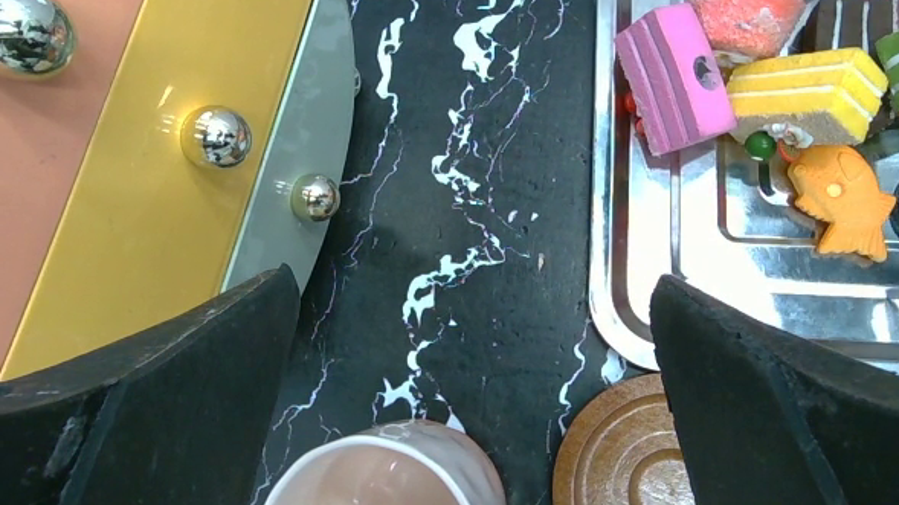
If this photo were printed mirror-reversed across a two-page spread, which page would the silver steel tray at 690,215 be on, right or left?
left

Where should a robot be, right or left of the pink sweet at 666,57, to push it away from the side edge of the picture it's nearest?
right

